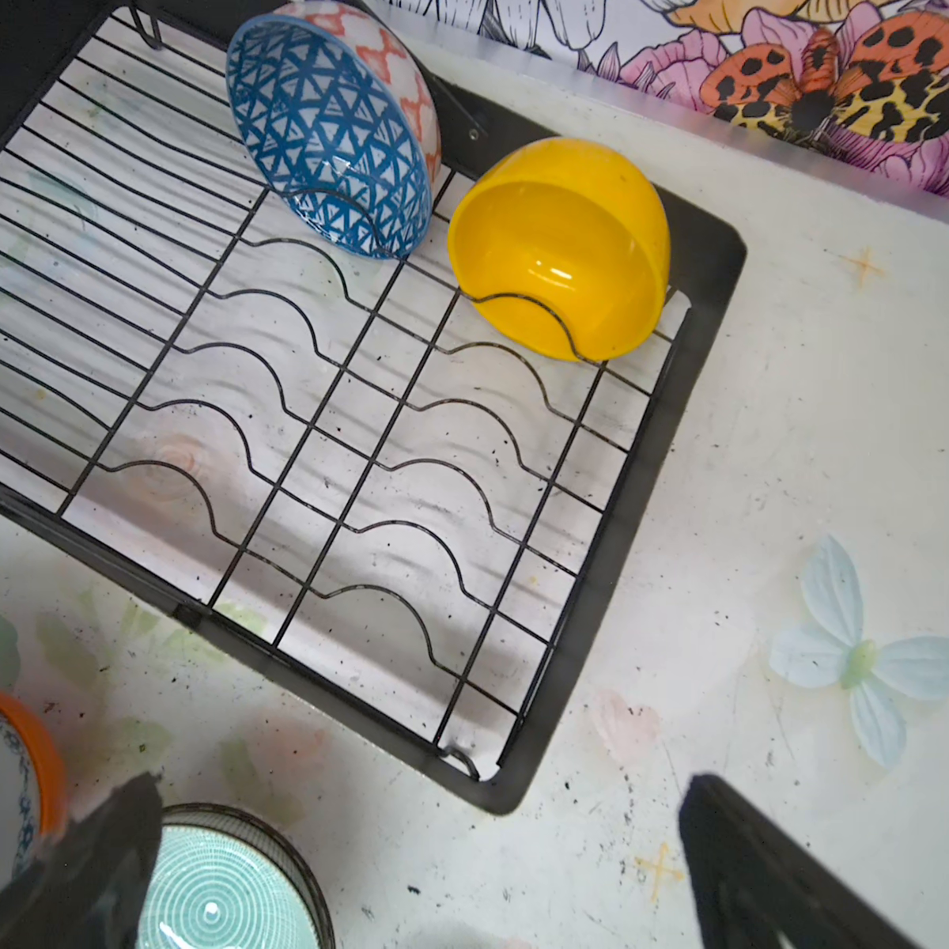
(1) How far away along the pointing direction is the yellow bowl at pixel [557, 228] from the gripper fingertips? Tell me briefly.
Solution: 242 millimetres.
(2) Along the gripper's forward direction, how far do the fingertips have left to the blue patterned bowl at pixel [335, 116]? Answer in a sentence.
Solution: It's 296 millimetres.
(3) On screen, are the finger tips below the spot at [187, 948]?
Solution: No.
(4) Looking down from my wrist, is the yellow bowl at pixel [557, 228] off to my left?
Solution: No
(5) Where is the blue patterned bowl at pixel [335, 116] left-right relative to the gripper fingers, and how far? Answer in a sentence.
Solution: My estimate is 45 millimetres to the left.
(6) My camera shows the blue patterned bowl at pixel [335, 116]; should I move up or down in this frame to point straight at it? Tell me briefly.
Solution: Up, as the camera sees it.
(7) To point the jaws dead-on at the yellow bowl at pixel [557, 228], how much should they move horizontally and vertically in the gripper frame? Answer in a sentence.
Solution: Move 73 millimetres to the right and 83 millimetres up.
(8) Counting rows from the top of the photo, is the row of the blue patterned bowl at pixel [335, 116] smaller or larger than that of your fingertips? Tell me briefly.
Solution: The row number is smaller for the blue patterned bowl at pixel [335, 116].
